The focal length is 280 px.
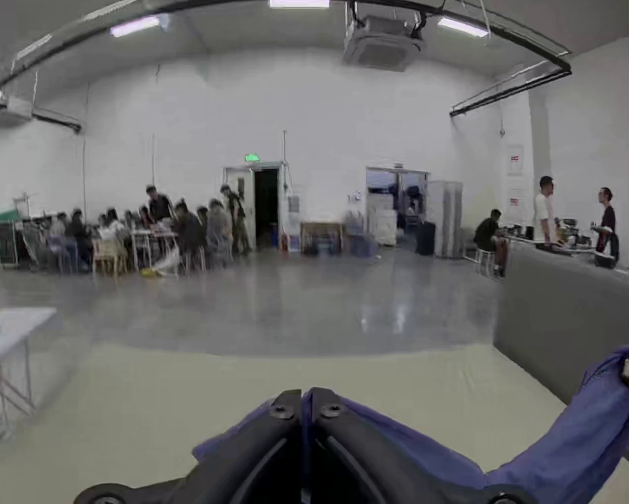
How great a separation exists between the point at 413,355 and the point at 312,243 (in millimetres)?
5393

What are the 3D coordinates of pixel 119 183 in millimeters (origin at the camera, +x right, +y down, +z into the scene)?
(-5221, -1935, 6339)

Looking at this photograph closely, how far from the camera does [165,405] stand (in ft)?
2.601

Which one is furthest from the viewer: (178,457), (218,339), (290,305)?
(290,305)

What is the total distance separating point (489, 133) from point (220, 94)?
7325mm

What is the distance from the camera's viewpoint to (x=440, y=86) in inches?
253.43

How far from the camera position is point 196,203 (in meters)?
6.640

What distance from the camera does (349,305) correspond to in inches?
138.80

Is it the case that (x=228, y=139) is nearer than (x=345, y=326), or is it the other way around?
(x=345, y=326)

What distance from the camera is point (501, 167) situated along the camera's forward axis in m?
6.853

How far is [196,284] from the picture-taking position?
406.0 cm

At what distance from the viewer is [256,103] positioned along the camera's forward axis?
20.681ft

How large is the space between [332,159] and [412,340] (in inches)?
202.94

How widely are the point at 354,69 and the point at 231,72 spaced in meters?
3.107

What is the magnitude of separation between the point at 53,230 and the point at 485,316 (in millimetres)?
7963

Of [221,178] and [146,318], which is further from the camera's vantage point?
[221,178]

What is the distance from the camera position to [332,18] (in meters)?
4.806

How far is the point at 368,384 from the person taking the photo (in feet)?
3.235

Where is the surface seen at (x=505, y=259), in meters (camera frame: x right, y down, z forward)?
(3.631, 0.105, 4.610)

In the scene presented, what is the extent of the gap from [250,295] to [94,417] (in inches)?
122.06

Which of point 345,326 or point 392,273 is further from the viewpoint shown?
point 392,273

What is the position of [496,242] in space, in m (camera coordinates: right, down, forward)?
(3.461, -0.228, 4.687)

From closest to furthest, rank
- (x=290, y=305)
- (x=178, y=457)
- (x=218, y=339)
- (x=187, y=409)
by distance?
(x=178, y=457)
(x=187, y=409)
(x=218, y=339)
(x=290, y=305)
